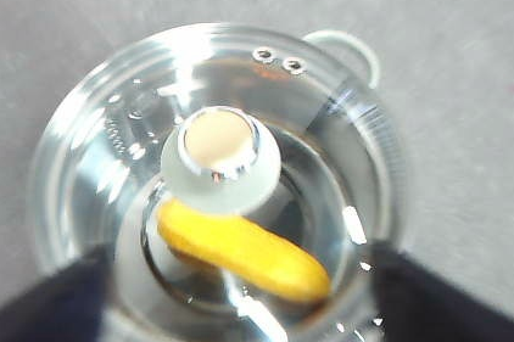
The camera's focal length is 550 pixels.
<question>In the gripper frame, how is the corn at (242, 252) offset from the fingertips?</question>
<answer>1 mm to the right, 128 mm down, 224 mm forward</answer>
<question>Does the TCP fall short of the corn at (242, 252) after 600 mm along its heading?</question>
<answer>no</answer>
